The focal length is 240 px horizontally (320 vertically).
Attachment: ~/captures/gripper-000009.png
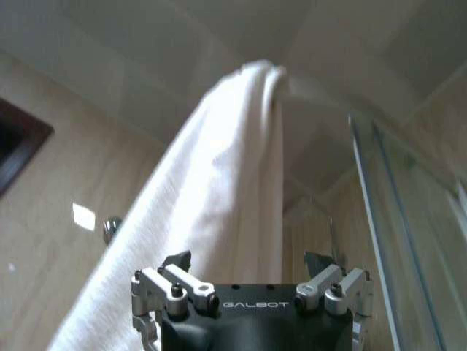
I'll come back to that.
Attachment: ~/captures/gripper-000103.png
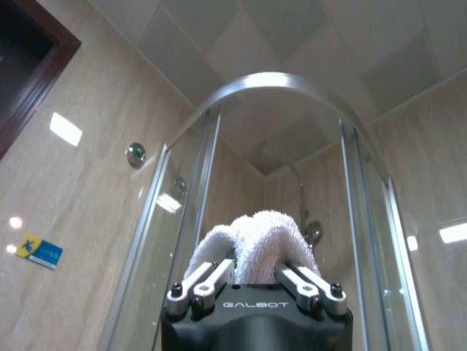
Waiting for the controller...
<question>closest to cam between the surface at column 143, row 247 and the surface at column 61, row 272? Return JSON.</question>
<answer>{"value": "surface at column 61, row 272"}</answer>
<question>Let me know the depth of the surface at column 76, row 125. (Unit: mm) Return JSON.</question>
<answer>{"value_mm": 1054}</answer>
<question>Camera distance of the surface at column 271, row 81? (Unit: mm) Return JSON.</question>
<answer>{"value_mm": 941}</answer>
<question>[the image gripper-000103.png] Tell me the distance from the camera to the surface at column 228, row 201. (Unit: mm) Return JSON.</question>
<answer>{"value_mm": 1614}</answer>
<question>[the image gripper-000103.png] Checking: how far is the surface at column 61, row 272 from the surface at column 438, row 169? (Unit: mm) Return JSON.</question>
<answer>{"value_mm": 1618}</answer>
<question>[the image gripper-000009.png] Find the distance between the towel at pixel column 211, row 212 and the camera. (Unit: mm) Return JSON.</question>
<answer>{"value_mm": 336}</answer>
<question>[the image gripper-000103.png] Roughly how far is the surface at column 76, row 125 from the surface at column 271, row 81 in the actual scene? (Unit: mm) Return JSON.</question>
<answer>{"value_mm": 864}</answer>
